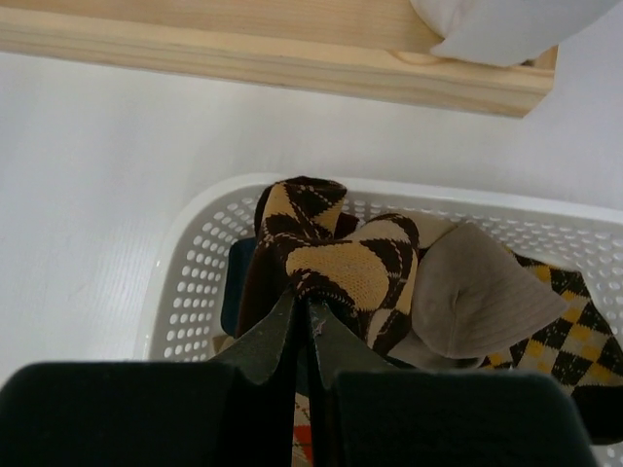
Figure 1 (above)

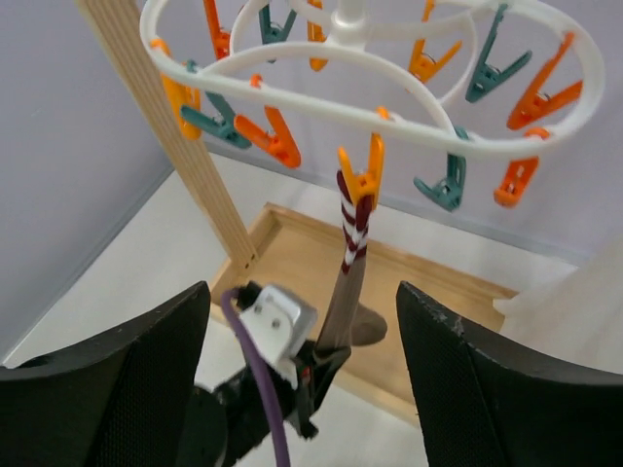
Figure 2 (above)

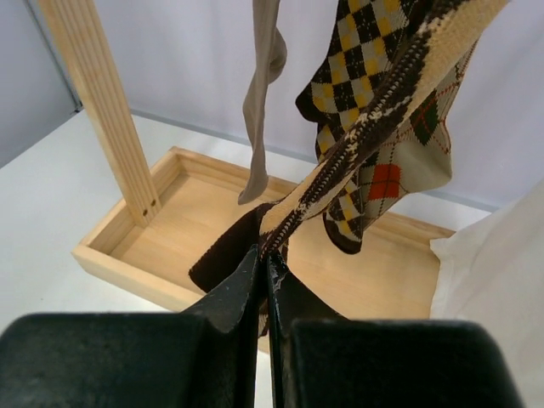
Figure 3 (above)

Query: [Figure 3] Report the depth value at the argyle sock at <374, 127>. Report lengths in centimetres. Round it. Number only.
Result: 10
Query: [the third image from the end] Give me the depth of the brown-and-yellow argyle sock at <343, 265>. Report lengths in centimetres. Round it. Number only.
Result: 14
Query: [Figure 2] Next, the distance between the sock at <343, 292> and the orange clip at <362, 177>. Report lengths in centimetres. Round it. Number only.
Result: 11
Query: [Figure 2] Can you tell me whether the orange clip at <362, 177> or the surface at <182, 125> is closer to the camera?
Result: orange clip at <362, 177>
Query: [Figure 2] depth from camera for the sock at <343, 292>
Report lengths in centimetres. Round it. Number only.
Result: 32
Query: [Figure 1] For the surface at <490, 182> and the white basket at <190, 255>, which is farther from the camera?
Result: surface at <490, 182>
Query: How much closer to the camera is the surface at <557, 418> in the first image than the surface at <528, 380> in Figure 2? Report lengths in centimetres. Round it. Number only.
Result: 3
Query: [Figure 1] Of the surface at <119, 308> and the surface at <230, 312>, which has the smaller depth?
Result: surface at <230, 312>
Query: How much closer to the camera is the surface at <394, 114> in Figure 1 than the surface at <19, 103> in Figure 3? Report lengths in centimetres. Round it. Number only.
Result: 32
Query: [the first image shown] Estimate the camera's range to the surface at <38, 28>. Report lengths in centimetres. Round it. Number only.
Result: 34
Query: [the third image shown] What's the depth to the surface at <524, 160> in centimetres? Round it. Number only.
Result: 51
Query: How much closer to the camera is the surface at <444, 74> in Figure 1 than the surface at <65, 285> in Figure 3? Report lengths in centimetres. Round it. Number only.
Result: 15
